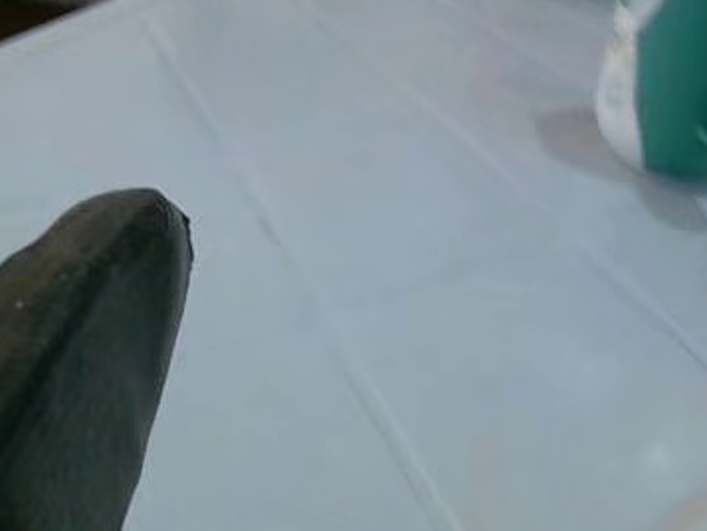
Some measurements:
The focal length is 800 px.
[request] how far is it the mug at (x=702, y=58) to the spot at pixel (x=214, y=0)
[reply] ~33.4cm
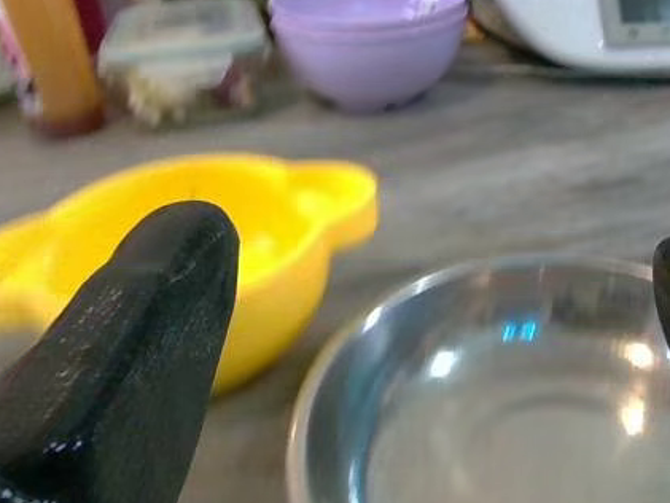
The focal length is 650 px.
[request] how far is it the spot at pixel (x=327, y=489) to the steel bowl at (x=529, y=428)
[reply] ~7.1cm
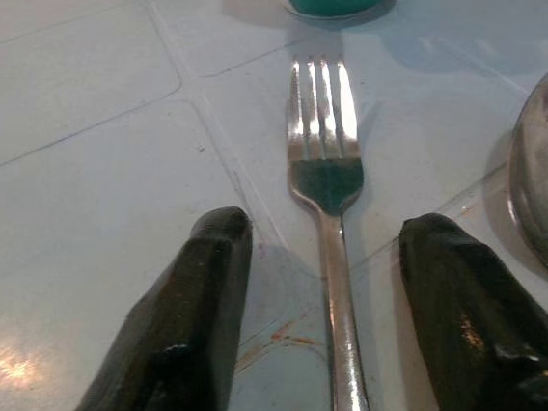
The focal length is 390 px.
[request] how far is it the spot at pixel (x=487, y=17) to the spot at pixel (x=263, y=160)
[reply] ~13.3cm
